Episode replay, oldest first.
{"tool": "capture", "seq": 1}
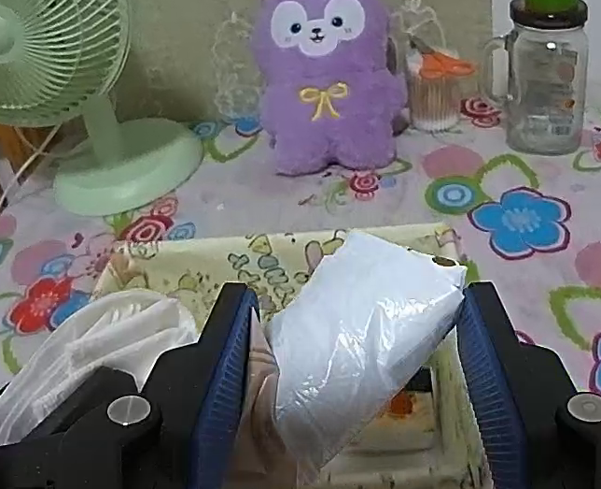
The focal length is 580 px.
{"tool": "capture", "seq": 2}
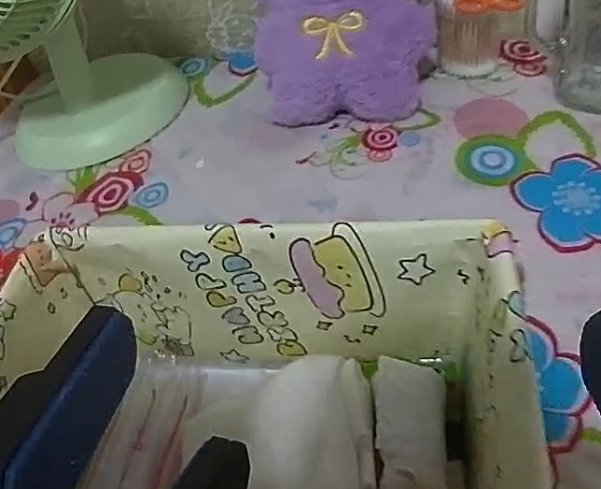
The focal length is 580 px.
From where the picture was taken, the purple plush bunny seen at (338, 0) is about 38.2 cm away.
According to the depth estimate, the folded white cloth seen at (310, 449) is 18.5 cm from the camera.
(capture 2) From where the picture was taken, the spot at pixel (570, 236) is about 31.2 cm away.
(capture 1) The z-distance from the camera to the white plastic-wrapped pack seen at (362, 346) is 11.5 cm.
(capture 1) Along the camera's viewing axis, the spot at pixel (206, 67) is 63.8 cm out.
